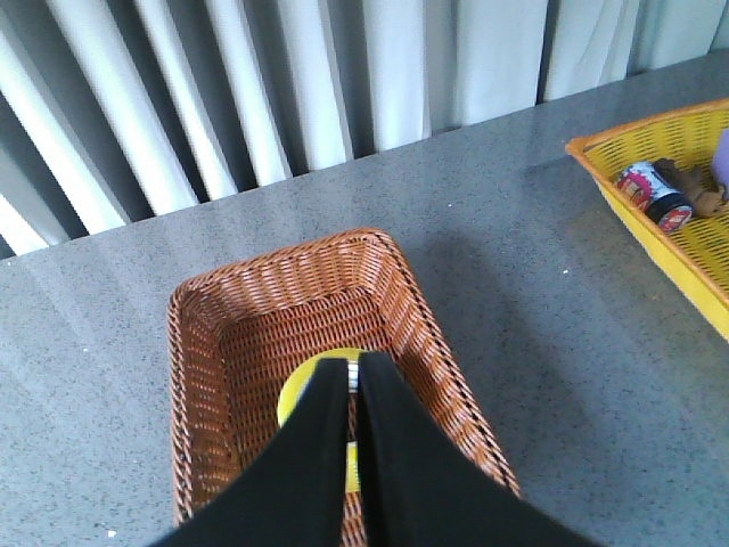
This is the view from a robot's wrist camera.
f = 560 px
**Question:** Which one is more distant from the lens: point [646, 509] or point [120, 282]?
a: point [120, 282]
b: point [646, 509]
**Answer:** a

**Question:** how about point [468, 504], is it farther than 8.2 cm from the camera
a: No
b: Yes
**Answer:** a

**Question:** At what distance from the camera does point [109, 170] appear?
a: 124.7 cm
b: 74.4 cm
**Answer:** b

